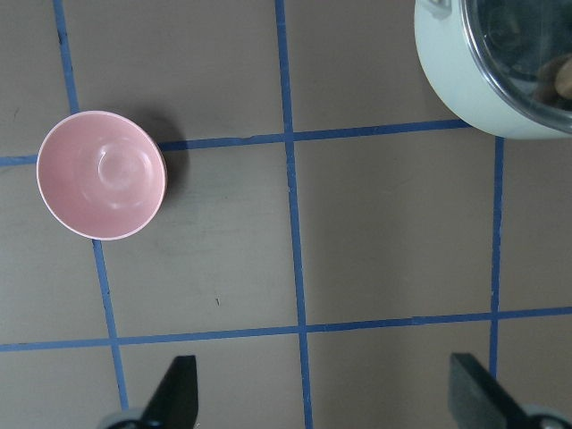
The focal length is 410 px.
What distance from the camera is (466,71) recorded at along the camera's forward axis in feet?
1.204

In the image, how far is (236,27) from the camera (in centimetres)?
45.0

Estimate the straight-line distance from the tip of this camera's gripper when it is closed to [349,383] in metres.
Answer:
0.411

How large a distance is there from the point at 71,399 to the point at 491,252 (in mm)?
569

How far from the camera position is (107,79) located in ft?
1.516

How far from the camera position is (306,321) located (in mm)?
517

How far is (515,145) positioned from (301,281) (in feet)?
0.965

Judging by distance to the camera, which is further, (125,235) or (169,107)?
(169,107)

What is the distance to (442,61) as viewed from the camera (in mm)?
394

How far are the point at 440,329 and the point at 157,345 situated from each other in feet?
1.171

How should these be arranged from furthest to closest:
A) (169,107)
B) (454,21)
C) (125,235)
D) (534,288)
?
(534,288)
(169,107)
(125,235)
(454,21)

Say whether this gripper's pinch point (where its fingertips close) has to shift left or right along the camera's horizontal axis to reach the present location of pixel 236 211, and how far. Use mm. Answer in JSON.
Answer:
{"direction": "left", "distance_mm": 75}

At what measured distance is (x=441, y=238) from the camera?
1.620 feet

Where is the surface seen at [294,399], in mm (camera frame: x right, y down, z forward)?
(6, 243, 539)

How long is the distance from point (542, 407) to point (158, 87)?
62.3cm

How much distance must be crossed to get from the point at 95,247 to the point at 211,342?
0.608ft

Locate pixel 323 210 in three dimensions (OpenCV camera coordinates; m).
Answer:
(0.039, -0.004, 0.489)

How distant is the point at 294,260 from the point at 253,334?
111mm

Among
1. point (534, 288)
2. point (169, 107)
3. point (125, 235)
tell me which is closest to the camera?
point (125, 235)

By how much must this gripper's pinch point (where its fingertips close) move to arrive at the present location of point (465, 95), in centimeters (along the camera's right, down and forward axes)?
(15.8, -17.3, 24.0)

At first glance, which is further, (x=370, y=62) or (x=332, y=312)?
(x=332, y=312)

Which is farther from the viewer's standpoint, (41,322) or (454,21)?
(41,322)

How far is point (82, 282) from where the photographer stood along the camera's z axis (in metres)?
0.510

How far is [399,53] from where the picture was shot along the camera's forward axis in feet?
1.487

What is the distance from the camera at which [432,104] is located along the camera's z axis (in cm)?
46.3

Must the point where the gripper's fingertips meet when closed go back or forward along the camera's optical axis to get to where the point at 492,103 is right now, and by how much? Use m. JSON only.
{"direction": "forward", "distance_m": 0.214}

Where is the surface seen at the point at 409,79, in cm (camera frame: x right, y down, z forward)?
(13.3, -14.9, 45.9)
